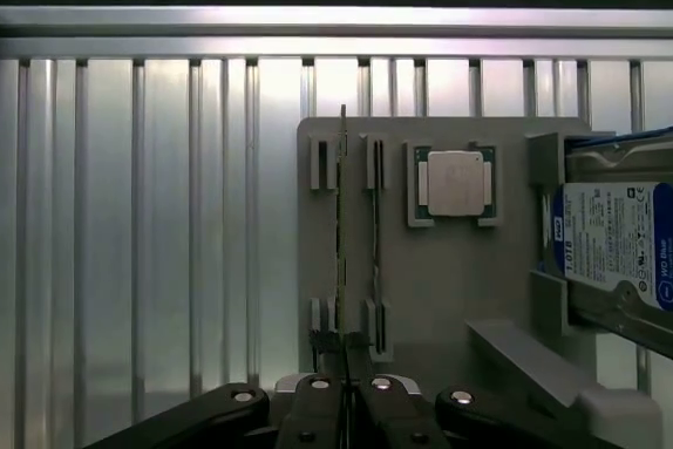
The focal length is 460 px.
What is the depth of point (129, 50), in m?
0.322
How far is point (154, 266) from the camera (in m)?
0.318
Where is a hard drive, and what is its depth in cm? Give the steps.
Location: (621, 209)
Edge pixels: (620, 137), (620, 334)
Apparent size = 334 - 137 = 197 px
Real size ≈ 10.3 cm
Depth = focal length × real size / apparent size = 460 × 10.3 / 197 = 24.1 cm
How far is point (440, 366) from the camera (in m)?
0.315
